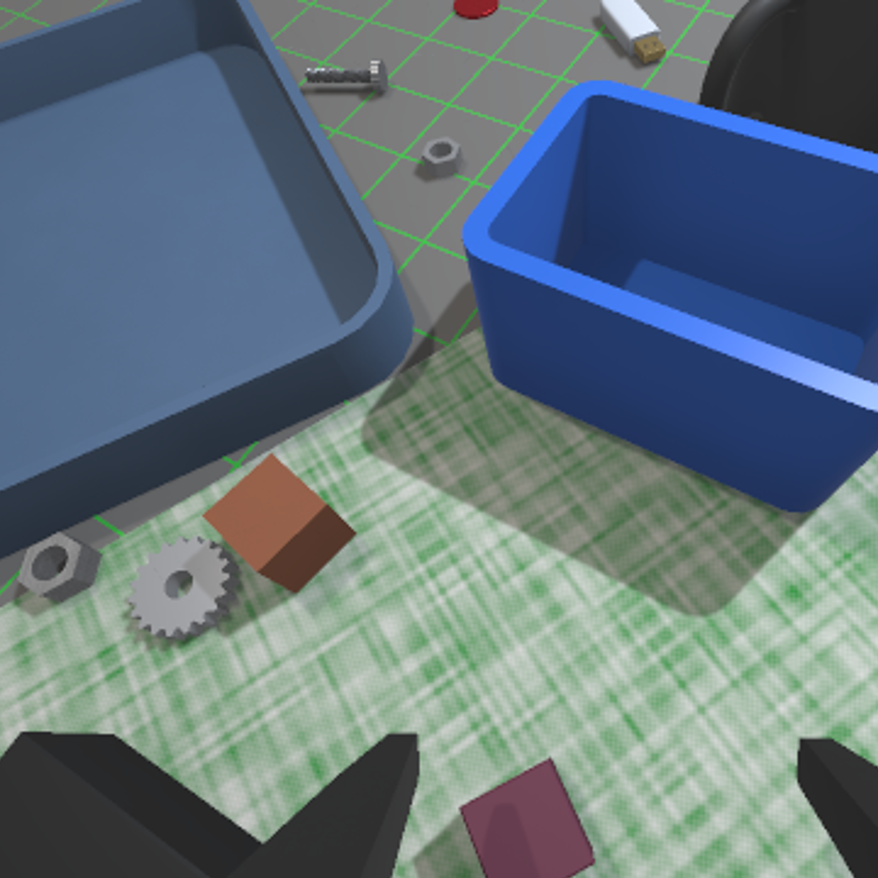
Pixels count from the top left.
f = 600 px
[request] How far left or right should I steer the arm to line up with the nut located at (49, 562)? Roughly is fine. Spell it out.
[reply] Left eighteen centimetres
[request] From the wrist camera view, is the nut located at (442, 157) on the gripper's left side?
[reply] Yes
[request] Where do I need to move, side to side and up and down, to be pointing at the bin located at (732, 262)? Roughly is fine. Spell it out.
[reply] Right six centimetres and up twelve centimetres
[request] Do you know how far the fingertips are from the mug located at (830, 64)? Roughly is fine. Spell it out.
[reply] Twenty-five centimetres
[request] I need to know whether the block located at (279, 525) is less than 20 centimetres from the hand's fingertips.
[reply] Yes
[request] How far left or right should I steer the arm to line up with the gear located at (167, 581)? Roughly is fine. Spell it out.
[reply] Left fourteen centimetres
[request] hand lined up w/ the cube located at (528, 837) to within 2 centimetres?
[reply] No
[request] Which direction along each gripper axis, and how far, to get the fingertips on the point at (520, 769)? Roughly is fine. Spell it out.
[reply] Left two centimetres, down four centimetres and forward five centimetres
